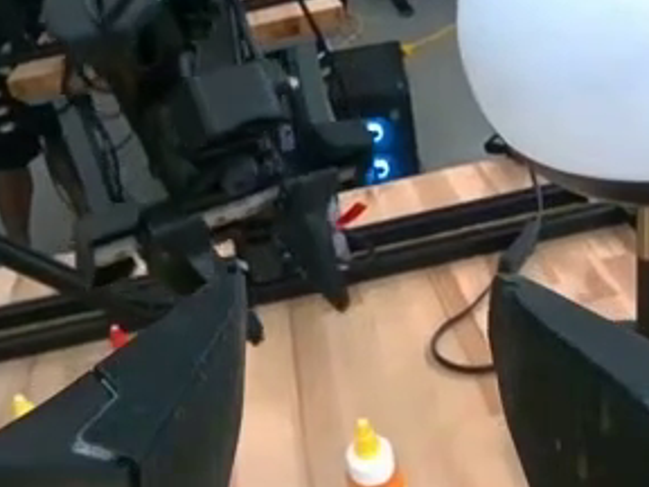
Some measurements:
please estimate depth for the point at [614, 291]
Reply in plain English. 65.9 centimetres or so.
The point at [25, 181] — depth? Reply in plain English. I'd estimate 198.3 centimetres.
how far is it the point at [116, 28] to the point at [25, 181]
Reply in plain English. 176.9 centimetres
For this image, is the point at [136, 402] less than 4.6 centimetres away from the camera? no
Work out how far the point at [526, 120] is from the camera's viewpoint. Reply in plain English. 36.4 centimetres.
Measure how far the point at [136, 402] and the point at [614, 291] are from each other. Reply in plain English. Estimated: 65.1 centimetres.
